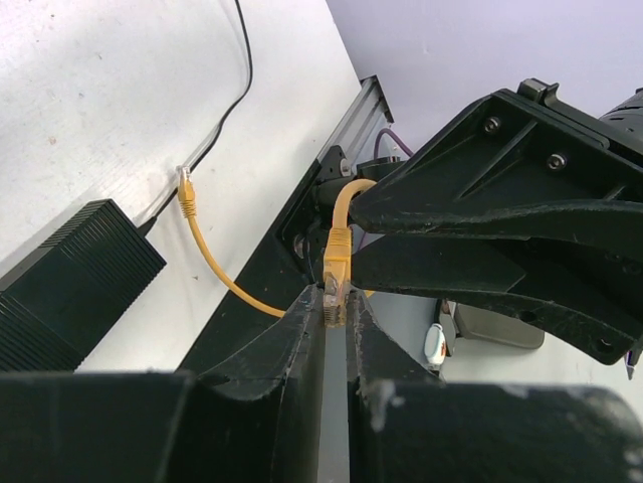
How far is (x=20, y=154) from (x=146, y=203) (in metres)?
0.09

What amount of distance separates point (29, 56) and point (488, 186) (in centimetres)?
31.8

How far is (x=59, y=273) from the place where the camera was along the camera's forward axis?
0.934 ft

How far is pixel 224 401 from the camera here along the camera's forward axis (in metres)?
0.04

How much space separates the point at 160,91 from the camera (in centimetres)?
39.2

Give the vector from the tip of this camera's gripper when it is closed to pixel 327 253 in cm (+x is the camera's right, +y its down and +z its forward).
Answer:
(-0.3, -1.5, 0.5)

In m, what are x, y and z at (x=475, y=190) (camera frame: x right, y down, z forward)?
(0.055, -0.018, 0.152)

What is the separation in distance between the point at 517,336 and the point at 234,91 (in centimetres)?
233.7

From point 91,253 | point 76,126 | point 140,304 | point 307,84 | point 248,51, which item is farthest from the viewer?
point 307,84

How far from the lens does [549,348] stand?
2.35m

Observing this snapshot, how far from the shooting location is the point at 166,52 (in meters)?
0.40

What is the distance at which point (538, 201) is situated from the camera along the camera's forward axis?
5.78 inches

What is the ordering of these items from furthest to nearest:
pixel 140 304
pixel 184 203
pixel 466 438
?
pixel 184 203 → pixel 140 304 → pixel 466 438

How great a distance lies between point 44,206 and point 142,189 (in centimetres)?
7.7

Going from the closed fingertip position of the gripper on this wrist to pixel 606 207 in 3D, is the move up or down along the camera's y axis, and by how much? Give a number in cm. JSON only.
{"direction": "up", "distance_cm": 3.0}

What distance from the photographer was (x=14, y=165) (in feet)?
0.96

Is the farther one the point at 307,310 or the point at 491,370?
the point at 491,370

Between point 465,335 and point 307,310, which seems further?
point 465,335

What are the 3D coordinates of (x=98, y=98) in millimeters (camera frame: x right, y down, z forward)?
(-170, -110, 345)

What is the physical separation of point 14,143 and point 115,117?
7.8cm

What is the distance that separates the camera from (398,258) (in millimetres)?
176

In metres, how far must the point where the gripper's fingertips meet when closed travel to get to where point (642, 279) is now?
0.12

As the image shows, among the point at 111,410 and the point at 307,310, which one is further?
the point at 307,310

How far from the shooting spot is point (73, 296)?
29.0 cm

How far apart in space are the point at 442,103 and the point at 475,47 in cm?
10.5

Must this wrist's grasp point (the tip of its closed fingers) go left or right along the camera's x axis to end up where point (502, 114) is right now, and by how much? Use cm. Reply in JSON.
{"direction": "right", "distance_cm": 6.5}

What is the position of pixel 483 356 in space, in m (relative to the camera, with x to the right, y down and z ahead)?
(0.963, 0.681, 2.500)
